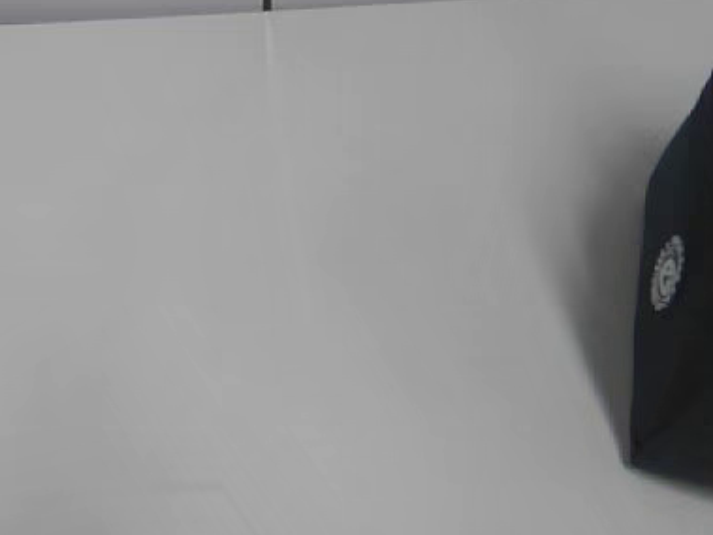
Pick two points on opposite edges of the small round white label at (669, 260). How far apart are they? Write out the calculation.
True size ~ 3.6 cm
Opposite edges: (657, 312), (677, 233)
Apparent size = sqrt((677 - 657)**2 + (312 - 233)**2) = 81 px
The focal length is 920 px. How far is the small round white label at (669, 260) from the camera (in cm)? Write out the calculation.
Distance from the camera = focal length * true size / apparent size = 920 * 3.6 / 81 = 40.9 cm
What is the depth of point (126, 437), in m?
0.43
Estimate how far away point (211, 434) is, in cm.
43.1
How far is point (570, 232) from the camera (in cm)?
52.7
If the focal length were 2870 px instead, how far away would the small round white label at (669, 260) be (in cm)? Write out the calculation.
Distance from the camera = focal length * true size / apparent size = 2870 * 3.6 / 81 = 127.6 cm
